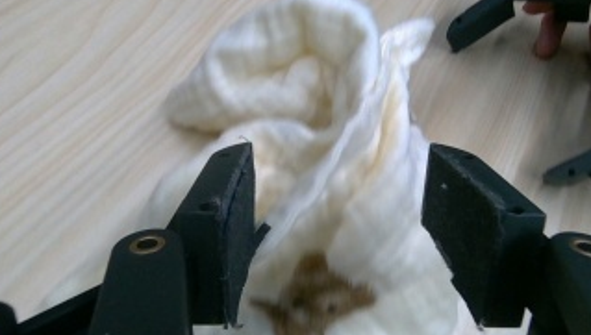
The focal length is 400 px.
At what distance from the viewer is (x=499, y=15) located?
22.6cm

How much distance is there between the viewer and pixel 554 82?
246mm

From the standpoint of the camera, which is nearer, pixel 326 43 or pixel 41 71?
pixel 326 43

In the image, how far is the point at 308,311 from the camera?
0.475 feet

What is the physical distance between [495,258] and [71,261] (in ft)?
0.492

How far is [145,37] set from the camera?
0.215 metres

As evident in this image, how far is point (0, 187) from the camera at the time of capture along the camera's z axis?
16.6 cm

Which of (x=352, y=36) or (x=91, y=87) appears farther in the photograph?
(x=91, y=87)

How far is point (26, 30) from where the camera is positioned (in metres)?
0.205

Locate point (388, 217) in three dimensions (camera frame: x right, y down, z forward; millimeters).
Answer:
(29, 16, 127)

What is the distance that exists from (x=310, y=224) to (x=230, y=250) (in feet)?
0.176

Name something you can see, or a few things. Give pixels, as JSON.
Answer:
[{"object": "cloth", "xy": [321, 158]}]

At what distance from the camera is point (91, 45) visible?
20.7cm

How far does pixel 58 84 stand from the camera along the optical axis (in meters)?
0.193

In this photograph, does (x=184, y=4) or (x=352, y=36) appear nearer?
(x=352, y=36)

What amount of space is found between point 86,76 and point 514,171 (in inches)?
8.80

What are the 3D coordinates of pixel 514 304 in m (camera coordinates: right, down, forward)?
(0.040, 0.025, 0.074)

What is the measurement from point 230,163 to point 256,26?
3.34 inches
